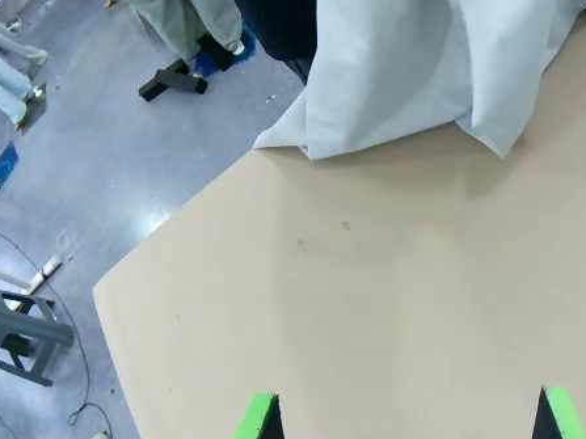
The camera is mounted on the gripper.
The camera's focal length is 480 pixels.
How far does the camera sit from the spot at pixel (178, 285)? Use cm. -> 60.6 centimetres
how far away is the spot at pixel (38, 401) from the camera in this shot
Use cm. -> 186.7 centimetres
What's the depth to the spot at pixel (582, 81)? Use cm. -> 46.4 centimetres
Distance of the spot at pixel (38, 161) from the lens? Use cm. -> 255.9 centimetres
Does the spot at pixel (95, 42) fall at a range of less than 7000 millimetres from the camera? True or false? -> true
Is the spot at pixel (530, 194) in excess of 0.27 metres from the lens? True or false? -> true
